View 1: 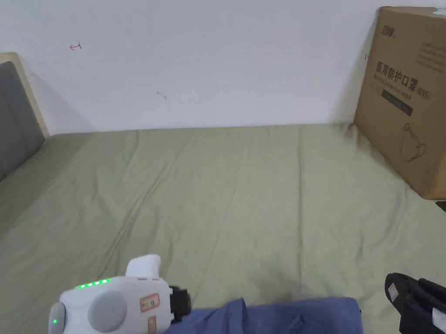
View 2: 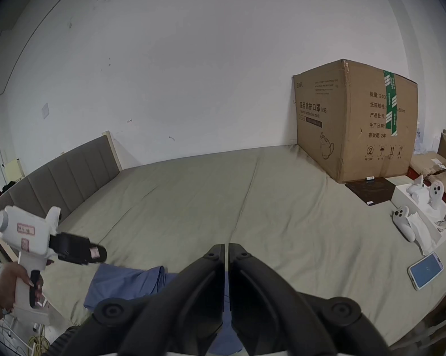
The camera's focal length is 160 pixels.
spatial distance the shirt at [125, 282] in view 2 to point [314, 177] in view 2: 31 inches
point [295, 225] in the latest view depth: 16 inches
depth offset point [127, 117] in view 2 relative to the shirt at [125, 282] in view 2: 31 inches
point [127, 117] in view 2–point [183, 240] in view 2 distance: 45 inches
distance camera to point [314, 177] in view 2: 25 inches
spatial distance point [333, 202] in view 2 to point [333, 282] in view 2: 12 inches
